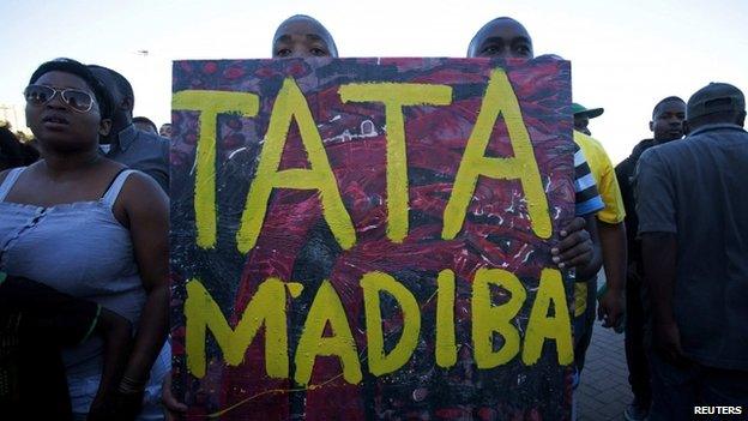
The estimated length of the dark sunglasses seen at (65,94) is 0.16m.
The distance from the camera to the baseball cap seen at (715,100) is 1.43m.
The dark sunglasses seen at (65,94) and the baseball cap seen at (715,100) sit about 1.78m from each other.
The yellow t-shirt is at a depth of 1.37m.
